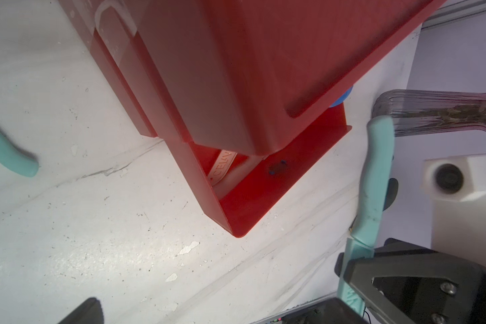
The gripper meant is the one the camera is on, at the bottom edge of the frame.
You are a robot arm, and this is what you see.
Input: Find the depth of the salmon pink knife at 221,165. Roughly is fine.
Output: Estimated at 252 millimeters.
Input: The salmon pink knife at 221,165 sideways from the fingers: how far? Roughly is fine.
Output: 6 millimeters right.
